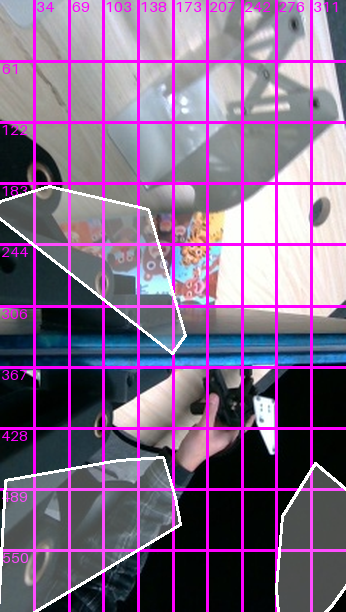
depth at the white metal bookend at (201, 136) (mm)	390
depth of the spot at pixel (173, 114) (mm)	365
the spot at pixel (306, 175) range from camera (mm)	490
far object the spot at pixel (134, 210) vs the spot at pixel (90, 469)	spot at pixel (90, 469)
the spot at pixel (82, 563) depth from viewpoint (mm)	491
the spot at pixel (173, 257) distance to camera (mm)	414
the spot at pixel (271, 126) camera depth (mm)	323
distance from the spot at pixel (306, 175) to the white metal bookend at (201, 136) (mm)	202
